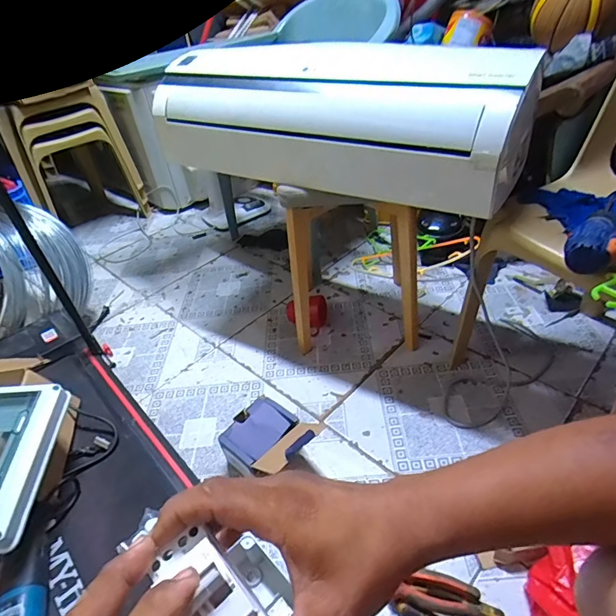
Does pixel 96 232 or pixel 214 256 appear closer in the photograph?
pixel 214 256

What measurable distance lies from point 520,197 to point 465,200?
5.29 inches

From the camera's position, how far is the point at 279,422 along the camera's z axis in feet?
2.908

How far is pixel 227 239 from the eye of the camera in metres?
1.719

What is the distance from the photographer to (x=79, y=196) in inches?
100.07

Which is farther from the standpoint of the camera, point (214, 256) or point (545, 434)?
point (214, 256)

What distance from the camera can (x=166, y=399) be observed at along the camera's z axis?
108.8 centimetres

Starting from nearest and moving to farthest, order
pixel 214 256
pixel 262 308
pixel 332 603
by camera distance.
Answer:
pixel 332 603
pixel 262 308
pixel 214 256

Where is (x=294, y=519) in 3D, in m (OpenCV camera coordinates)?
(-0.007, 0.121, 0.245)

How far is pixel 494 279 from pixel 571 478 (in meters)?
1.140

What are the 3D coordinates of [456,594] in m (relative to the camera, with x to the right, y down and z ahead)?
(0.227, 0.439, 0.659)

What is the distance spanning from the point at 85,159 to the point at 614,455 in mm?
2348

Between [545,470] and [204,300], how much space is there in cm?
123.7

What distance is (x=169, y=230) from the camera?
1.848 meters

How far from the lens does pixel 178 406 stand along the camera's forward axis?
1.066 metres

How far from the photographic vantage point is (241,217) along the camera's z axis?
1.842 meters

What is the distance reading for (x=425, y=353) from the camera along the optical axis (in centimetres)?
110.3

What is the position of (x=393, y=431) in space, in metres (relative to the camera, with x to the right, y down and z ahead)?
(0.186, 0.269, 0.938)

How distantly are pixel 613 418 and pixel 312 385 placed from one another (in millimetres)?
794

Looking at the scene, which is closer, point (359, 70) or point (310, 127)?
point (359, 70)

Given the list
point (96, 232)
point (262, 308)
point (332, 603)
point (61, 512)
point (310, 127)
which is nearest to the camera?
point (332, 603)

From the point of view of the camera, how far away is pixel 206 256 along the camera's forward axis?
1.642m

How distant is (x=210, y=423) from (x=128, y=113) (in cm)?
139.5
